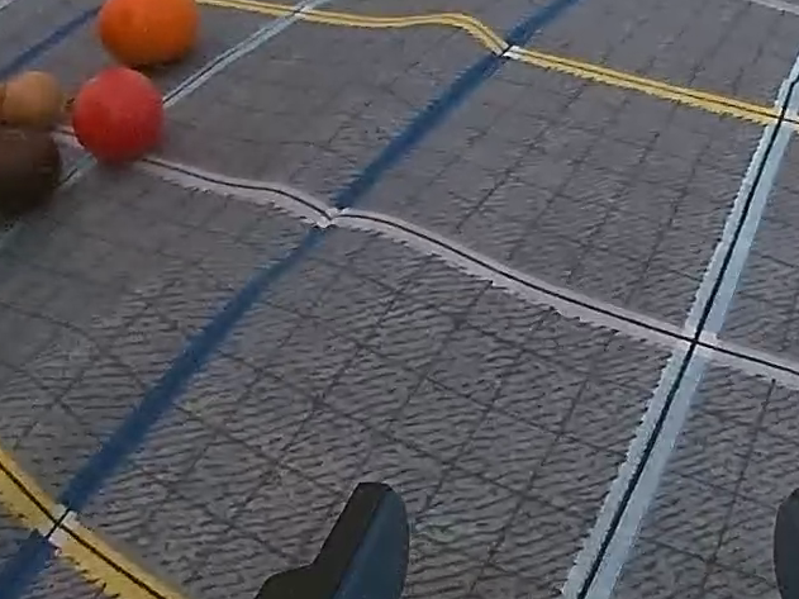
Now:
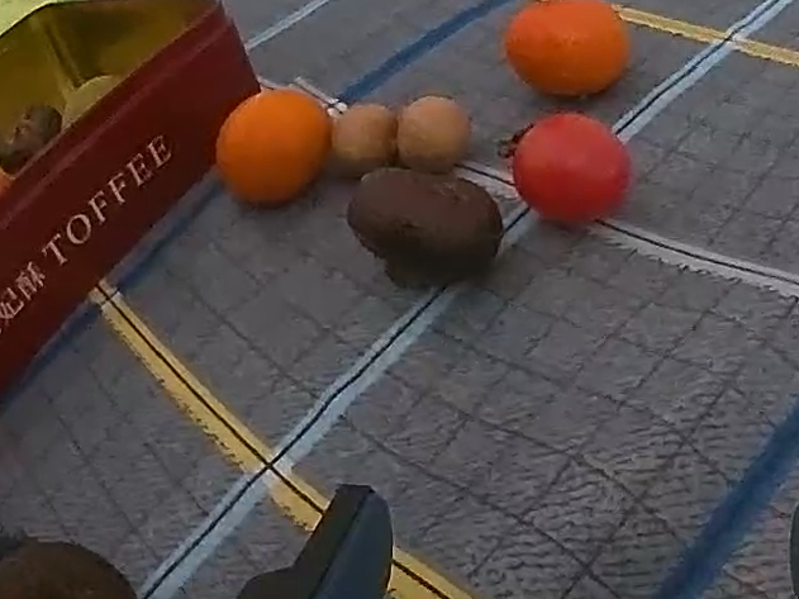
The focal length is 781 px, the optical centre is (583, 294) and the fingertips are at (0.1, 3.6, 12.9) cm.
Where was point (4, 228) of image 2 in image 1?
out of view
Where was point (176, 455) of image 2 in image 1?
out of view
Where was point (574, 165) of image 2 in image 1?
[113, 109]
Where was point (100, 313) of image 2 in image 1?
out of view
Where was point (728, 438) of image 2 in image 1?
[188, 303]
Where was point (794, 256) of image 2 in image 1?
[279, 169]
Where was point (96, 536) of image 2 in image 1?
out of view
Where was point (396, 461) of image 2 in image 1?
out of view
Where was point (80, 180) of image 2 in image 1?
out of view
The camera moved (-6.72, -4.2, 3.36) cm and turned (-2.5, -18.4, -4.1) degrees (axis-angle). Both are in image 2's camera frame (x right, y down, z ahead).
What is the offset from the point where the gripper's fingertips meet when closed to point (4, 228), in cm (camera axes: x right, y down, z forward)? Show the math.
In image 1: out of view, so can't triangulate
Depth ≈ 19.1 cm
Right of the camera ≈ -17.8 cm
Down from the camera ≈ -2.0 cm
Offset = (right, down, depth) - fingertips = (-17.8, -2.0, 19.1) - (0.1, 3.6, 12.9) = (-17.9, -5.6, 6.2) cm
Would the fingertips close on that exact spot? no
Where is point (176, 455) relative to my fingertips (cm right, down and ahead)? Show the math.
In image 1: out of view, so can't triangulate
Depth ≈ 17.9 cm
Right of the camera ≈ -10.5 cm
Down from the camera ≈ 4.1 cm
Offset = (right, down, depth) - fingertips = (-10.5, 4.1, 17.9) - (0.1, 3.6, 12.9) = (-10.6, 0.5, 5.0) cm
Would the fingertips close on that exact spot? no
